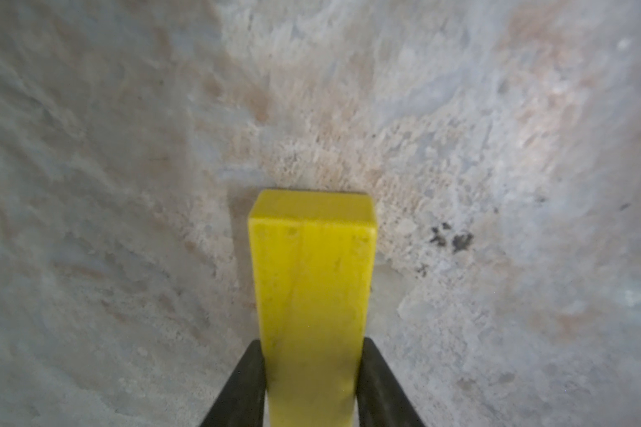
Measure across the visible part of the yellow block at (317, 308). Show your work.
Real span ~ 2.9 cm
Edge pixels: (257, 308), (367, 308)
Span in the image = 367 - 257 = 110 px
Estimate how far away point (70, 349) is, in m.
0.11
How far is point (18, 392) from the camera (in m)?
0.13
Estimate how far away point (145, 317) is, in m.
0.10
